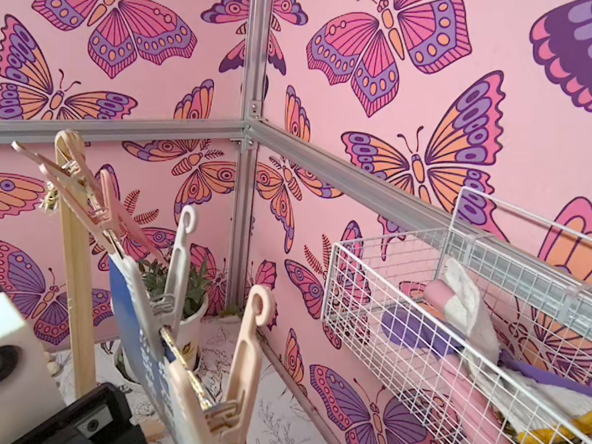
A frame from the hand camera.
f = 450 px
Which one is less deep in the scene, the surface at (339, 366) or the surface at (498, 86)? the surface at (498, 86)
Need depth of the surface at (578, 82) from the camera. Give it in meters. approximately 0.438m
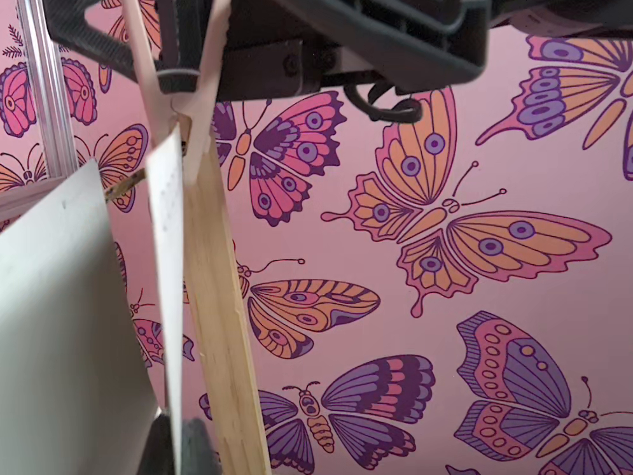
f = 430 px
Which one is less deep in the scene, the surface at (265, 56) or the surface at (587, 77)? the surface at (265, 56)
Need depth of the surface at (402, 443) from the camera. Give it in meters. approximately 0.637m
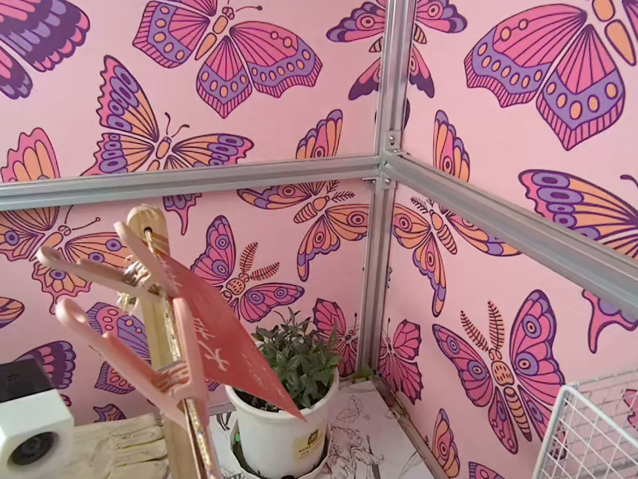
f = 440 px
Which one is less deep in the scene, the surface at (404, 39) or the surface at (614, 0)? the surface at (614, 0)
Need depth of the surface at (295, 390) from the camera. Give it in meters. approximately 0.586m
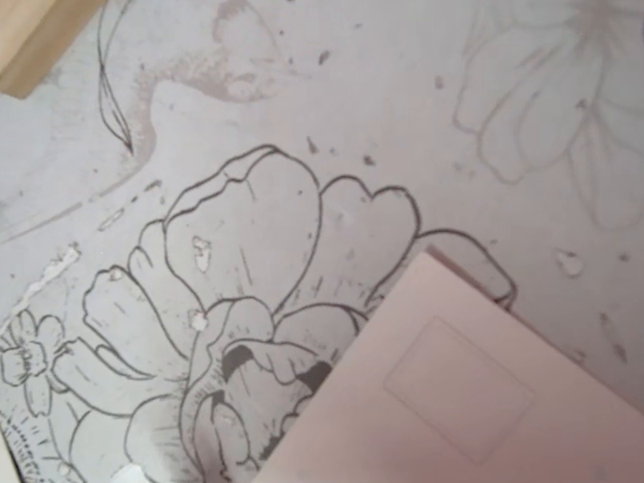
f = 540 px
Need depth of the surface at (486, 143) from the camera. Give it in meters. approximately 0.106m
